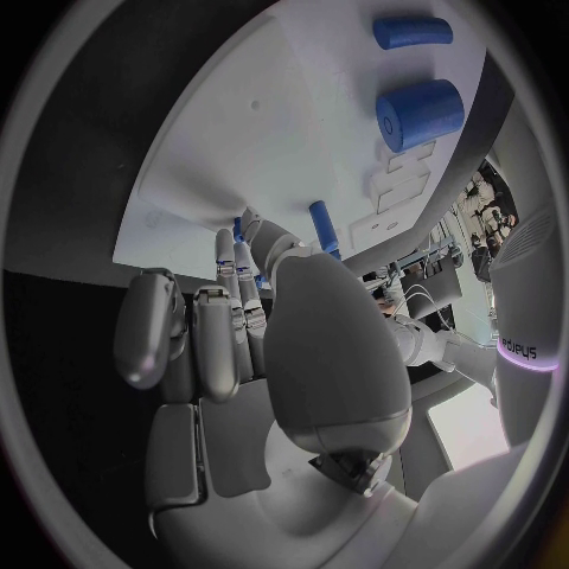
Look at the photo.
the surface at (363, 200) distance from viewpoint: 6.8 inches
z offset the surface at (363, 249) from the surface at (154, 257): 7.4 inches
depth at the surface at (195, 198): 4.1 inches
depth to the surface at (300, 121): 3.1 inches
